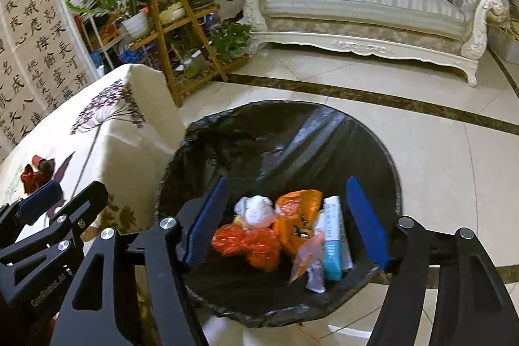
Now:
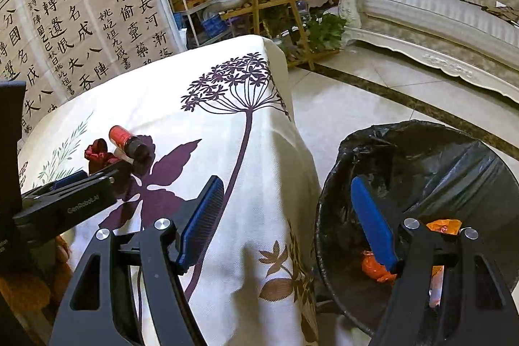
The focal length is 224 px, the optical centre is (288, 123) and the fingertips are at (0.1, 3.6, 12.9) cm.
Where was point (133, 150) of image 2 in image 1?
[41, 167]
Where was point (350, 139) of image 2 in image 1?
[186, 132]
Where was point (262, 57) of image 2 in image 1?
[122, 82]
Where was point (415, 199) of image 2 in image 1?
[263, 176]
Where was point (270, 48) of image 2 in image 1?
[139, 72]
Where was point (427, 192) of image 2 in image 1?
[275, 168]
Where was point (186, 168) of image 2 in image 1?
[65, 173]
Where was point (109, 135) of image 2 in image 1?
[32, 162]
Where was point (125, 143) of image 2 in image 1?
[38, 164]
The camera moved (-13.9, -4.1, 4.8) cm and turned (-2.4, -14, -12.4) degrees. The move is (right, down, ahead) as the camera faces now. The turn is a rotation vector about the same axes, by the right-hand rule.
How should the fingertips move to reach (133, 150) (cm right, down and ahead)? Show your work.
Same point in image 1: (41, 167)
Lens distortion: too large to triangulate
Depth by eye ≈ 17.3 cm
Right of the camera ≈ -14.7 cm
Down from the camera ≈ 2.6 cm
From the fingertips = (right, down, depth) - fingertips = (-14.7, 2.6, 17.3) - (0.1, 3.6, 12.9) = (-14.8, -1.0, 4.4) cm
If I closed now, would that point be between the fingertips? no
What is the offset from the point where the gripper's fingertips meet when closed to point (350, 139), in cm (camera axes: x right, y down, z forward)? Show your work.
Same point in image 1: (186, 132)
Lens distortion: too large to triangulate
Depth by eye ≈ 25.8 cm
Right of the camera ≈ 7.4 cm
Down from the camera ≈ 1.9 cm
From the fingertips = (right, down, depth) - fingertips = (7.4, 1.9, 25.8) - (0.1, 3.6, 12.9) = (7.3, -1.7, 12.9) cm
If I closed now, would that point be between the fingertips? no
